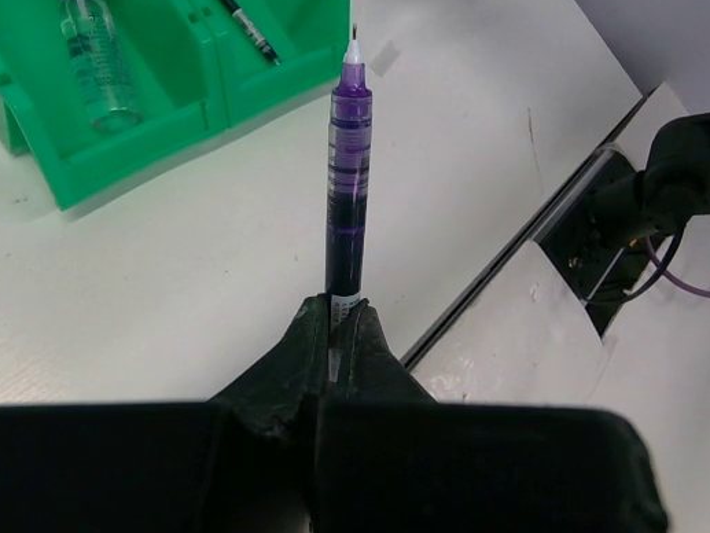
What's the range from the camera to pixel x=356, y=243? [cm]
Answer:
Its depth is about 13.4 cm.
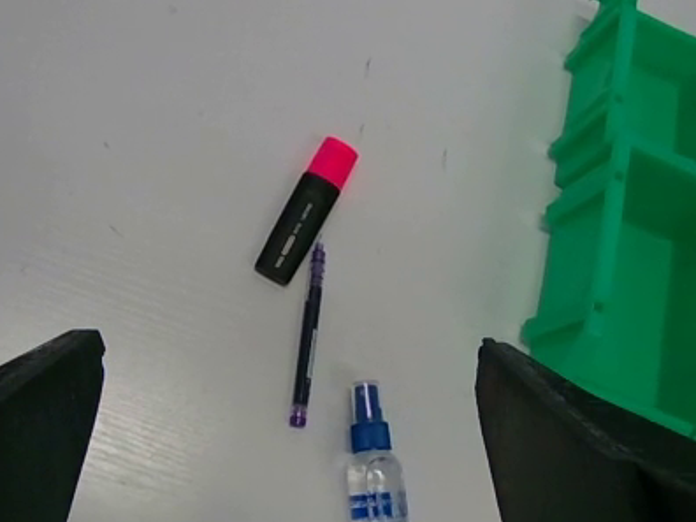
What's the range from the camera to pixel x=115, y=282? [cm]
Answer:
Its depth is about 39.3 cm.
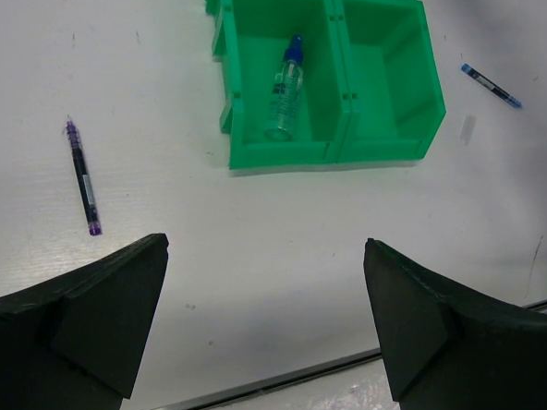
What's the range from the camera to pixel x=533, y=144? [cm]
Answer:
Its depth is about 54.3 cm.
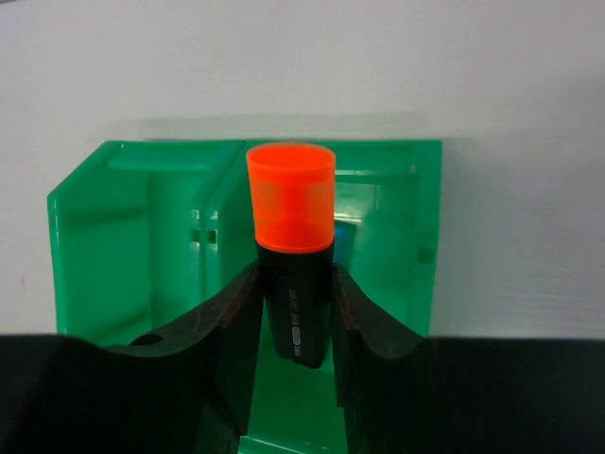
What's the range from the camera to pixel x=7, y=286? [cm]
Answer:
Its depth is about 37.9 cm.
